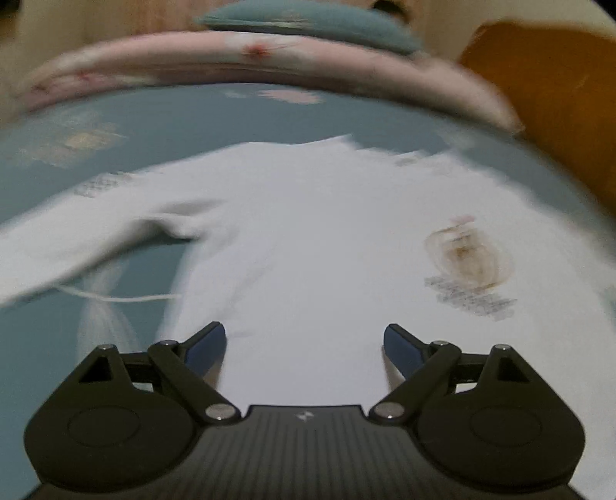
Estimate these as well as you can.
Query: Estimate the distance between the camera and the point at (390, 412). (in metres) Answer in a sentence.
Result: That's 0.060 metres.
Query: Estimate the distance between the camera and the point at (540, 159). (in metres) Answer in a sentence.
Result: That's 0.620 metres.
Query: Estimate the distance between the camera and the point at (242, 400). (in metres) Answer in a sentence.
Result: That's 0.126 metres.
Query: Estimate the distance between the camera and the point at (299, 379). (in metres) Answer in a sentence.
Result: That's 0.138 metres.
